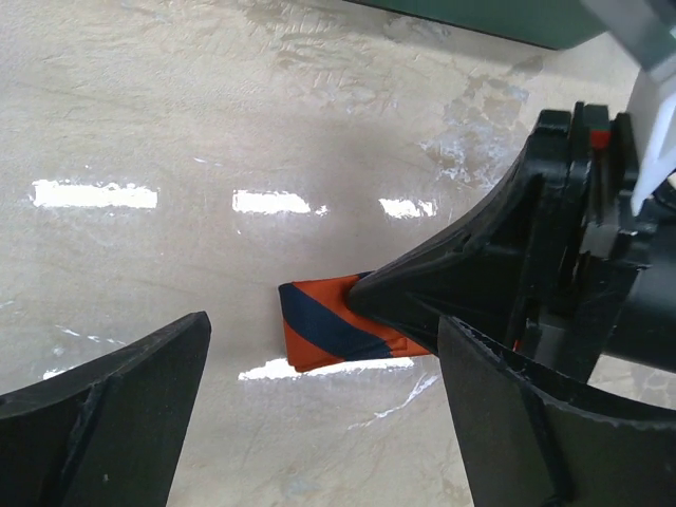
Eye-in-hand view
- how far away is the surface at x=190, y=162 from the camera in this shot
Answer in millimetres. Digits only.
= 215
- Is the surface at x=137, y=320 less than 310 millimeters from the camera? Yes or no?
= Yes
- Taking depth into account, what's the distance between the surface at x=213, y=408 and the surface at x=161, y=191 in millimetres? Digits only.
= 117
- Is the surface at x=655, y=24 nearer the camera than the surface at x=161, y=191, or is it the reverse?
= surface at x=655, y=24
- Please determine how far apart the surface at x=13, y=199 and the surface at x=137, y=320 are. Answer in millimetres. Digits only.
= 80
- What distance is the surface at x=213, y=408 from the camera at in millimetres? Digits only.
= 218
